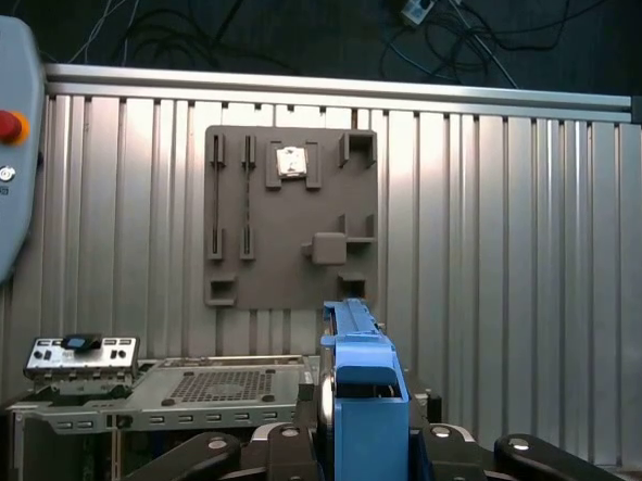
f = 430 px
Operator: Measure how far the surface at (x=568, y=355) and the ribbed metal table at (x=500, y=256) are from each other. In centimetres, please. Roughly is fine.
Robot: About 16 centimetres
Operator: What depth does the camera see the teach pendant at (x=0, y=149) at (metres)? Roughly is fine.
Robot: About 0.46 metres
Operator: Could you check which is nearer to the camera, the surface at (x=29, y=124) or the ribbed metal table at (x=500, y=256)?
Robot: The surface at (x=29, y=124)
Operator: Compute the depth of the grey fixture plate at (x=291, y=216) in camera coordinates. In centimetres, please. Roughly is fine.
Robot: About 52 centimetres
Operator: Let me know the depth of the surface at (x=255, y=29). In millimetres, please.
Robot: About 1377 millimetres
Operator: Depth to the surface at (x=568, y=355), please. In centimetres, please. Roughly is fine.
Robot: About 55 centimetres
